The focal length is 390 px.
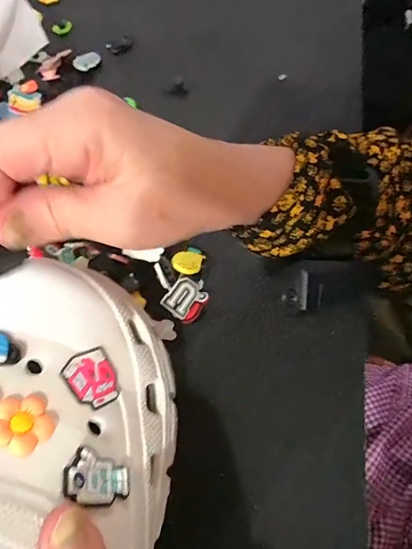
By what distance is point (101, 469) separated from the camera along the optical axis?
0.152 m

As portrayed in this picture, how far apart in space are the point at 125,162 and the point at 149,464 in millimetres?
132

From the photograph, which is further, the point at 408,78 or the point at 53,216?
the point at 408,78

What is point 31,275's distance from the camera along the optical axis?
182 millimetres

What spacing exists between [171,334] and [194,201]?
0.427 feet

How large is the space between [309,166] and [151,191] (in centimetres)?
9.0

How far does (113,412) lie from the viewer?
174 millimetres

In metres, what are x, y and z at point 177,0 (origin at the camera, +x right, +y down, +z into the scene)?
(-0.046, -0.393, 0.591)

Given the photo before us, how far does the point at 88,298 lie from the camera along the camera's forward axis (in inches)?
7.46

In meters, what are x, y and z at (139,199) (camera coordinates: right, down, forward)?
(-0.027, -0.029, 0.155)

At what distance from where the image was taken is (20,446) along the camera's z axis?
14.1 centimetres

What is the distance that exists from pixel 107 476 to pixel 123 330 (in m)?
0.068

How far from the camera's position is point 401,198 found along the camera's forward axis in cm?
24.9

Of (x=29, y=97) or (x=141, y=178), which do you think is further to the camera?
(x=29, y=97)

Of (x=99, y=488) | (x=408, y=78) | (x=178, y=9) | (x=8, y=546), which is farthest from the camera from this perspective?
(x=408, y=78)

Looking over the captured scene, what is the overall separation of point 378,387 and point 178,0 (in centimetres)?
60.0

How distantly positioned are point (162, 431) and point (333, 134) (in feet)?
0.657

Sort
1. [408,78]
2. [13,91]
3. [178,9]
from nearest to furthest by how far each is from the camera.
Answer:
[13,91] → [178,9] → [408,78]

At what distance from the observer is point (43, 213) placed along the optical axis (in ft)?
0.505

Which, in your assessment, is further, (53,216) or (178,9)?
(178,9)

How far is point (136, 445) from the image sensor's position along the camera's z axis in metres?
0.172

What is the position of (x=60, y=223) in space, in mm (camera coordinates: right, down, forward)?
(-60, -20, 157)

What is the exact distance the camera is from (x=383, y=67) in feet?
2.357
